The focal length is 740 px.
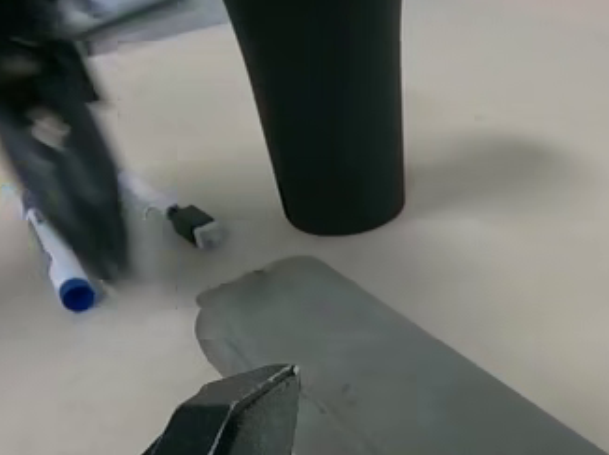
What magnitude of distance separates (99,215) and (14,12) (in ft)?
0.22

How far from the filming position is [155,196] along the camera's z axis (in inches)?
15.37

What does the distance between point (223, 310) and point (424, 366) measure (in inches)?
2.95

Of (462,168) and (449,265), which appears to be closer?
(449,265)

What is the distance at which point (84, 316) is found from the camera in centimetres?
30.6

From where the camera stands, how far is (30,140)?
262mm

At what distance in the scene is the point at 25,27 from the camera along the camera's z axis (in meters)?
0.24

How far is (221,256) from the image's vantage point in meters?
0.33

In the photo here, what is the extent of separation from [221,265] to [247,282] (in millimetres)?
71

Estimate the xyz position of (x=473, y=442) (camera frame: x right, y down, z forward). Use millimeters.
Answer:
(41, 52, 170)

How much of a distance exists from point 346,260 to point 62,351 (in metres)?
0.12

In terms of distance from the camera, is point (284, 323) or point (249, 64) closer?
point (284, 323)

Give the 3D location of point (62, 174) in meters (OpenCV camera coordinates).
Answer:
(-0.080, -0.017, 0.262)

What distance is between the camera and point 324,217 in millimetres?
330

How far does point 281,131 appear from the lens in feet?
1.04

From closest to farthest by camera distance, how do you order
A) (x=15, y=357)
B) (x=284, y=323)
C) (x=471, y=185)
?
(x=284, y=323) < (x=15, y=357) < (x=471, y=185)

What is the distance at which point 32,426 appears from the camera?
0.826 ft

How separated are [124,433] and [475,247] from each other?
0.513 feet

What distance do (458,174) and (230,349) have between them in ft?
0.60

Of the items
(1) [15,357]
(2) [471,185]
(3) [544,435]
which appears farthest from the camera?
(2) [471,185]

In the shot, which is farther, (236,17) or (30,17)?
(236,17)

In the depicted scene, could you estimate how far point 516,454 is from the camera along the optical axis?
0.539ft

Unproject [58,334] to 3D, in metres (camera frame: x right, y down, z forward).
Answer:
(-0.094, 0.042, 0.296)
